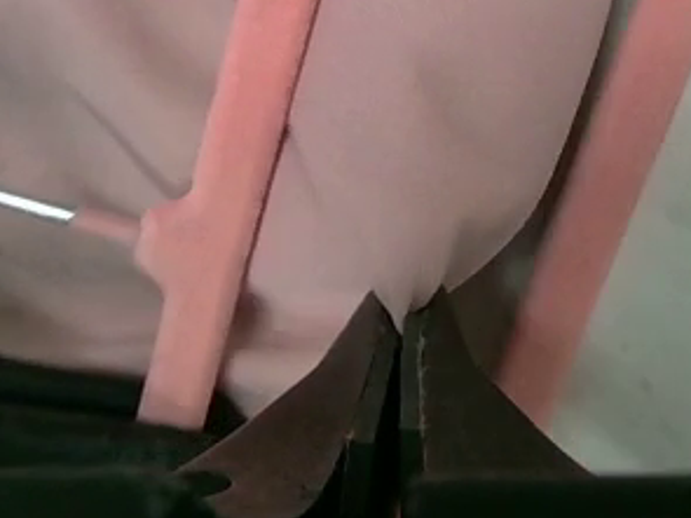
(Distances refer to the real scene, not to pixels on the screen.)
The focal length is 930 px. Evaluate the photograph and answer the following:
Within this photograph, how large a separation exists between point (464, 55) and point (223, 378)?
0.265 ft

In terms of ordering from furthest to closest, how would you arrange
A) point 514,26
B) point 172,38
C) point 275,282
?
point 172,38 > point 275,282 > point 514,26

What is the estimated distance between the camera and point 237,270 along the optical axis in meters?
0.173

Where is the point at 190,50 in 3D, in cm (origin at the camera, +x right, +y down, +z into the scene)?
(-3.3, -4.5, 20.0)

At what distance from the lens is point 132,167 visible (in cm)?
21.7

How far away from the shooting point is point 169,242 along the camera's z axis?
7.17 inches

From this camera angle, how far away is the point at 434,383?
0.102m

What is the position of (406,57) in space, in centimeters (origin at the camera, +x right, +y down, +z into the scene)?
(1.0, -3.2, 14.7)

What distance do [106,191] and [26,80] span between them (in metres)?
0.036

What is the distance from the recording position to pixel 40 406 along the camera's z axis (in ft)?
0.569

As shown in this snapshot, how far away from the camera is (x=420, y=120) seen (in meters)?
0.148

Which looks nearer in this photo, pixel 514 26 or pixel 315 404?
pixel 315 404

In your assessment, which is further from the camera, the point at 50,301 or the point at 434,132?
the point at 50,301

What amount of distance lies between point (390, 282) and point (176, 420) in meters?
0.054

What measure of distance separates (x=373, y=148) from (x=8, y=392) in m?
0.079

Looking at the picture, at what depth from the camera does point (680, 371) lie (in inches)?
5.91

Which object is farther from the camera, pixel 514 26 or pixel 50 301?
pixel 50 301

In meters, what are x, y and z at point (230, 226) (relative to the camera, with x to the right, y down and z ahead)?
(-0.020, -0.006, 0.172)

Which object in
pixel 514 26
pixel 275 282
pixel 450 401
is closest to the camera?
pixel 450 401

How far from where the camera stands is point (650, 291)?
0.152m

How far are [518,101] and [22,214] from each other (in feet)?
0.460

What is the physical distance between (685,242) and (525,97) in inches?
1.39

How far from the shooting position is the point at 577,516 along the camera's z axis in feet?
0.107
